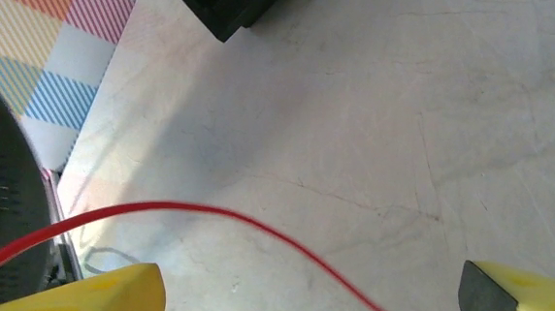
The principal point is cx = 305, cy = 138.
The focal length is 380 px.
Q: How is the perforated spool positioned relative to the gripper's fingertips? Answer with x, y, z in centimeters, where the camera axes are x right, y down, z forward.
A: [-10.2, -0.9, 4.2]
